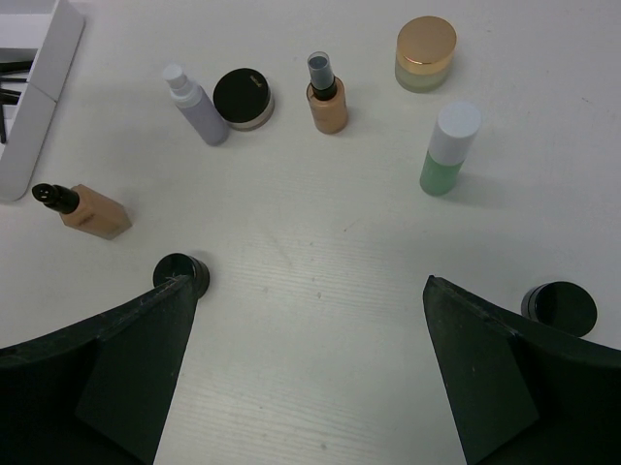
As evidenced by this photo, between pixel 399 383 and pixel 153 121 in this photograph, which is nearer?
pixel 399 383

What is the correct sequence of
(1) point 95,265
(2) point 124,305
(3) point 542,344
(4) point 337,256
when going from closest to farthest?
1. (3) point 542,344
2. (2) point 124,305
3. (4) point 337,256
4. (1) point 95,265

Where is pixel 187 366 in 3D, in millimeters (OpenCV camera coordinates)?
(-115, 131, 366)

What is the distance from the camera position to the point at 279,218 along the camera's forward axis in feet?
1.273

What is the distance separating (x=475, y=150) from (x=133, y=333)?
1.183 feet

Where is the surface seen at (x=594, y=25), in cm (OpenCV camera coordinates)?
(29.1, -20.8, 38.4)

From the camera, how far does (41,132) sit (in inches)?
18.05

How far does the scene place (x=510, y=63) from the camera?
38.8cm

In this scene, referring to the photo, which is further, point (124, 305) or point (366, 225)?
point (366, 225)

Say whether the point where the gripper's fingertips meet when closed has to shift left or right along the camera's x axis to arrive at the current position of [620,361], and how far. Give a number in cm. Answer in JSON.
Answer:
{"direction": "right", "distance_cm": 5.5}

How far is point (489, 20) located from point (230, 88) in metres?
0.287

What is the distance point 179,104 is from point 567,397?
35.9cm

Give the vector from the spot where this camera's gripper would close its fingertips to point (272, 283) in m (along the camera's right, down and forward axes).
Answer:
(-0.034, 0.030, 0.224)

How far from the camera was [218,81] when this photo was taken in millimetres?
411

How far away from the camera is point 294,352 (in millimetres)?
353

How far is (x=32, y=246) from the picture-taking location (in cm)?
43.0

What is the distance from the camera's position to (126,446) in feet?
0.313

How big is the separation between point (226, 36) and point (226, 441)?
442 mm

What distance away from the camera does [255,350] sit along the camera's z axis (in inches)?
14.15

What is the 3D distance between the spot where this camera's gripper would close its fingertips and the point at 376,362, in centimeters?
22.2

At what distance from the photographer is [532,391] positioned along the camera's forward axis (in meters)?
0.075

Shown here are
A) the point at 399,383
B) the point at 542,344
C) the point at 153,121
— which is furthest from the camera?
the point at 153,121

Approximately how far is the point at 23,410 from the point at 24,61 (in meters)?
0.583

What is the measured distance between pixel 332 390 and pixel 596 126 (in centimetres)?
35.0

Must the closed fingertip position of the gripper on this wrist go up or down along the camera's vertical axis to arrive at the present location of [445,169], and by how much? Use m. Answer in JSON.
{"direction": "up", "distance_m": 0.071}

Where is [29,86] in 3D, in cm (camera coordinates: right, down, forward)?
(-32.2, -16.8, 43.8)
